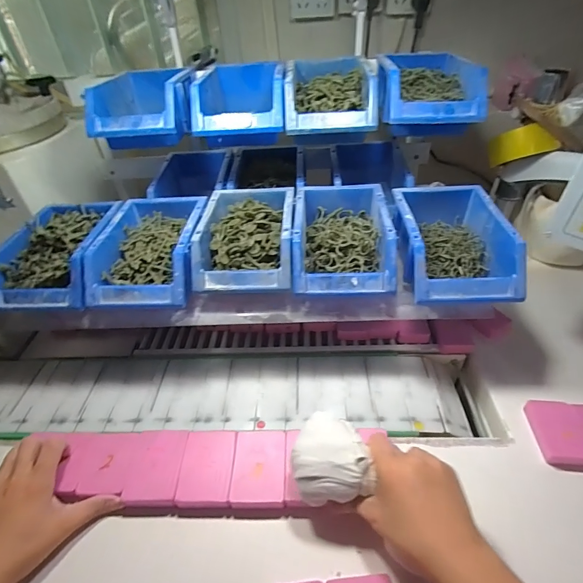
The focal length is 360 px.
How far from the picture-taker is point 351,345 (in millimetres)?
541

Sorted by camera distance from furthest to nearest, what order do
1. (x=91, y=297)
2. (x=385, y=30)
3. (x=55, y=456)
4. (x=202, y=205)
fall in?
(x=385, y=30)
(x=202, y=205)
(x=91, y=297)
(x=55, y=456)

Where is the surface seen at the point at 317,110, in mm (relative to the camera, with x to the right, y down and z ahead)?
(37, -252, 499)

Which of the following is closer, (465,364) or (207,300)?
(207,300)

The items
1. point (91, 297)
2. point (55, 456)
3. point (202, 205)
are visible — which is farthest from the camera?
point (202, 205)

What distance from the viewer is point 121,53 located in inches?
34.48

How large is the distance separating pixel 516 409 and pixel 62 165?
30.93 inches

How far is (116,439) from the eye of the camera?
1.384 ft

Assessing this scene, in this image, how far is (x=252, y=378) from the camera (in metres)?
0.496

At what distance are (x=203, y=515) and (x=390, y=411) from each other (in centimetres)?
24.2

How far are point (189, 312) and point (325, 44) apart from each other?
2.423 feet

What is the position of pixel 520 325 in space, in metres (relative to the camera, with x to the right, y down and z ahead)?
(0.354, 0.052, 0.555)

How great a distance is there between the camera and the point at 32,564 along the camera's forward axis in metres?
0.336

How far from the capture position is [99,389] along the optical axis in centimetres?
49.8

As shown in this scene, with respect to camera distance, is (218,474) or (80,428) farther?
(80,428)

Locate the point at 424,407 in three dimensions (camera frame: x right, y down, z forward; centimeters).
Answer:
(16.6, 14.5, 44.9)

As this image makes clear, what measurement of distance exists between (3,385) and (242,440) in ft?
1.205

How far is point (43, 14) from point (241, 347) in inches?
36.14

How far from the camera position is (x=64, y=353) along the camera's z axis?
24.78 inches

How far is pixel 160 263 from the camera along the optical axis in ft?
1.506

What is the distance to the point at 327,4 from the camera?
27.92 inches

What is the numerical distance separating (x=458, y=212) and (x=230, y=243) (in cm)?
32.7
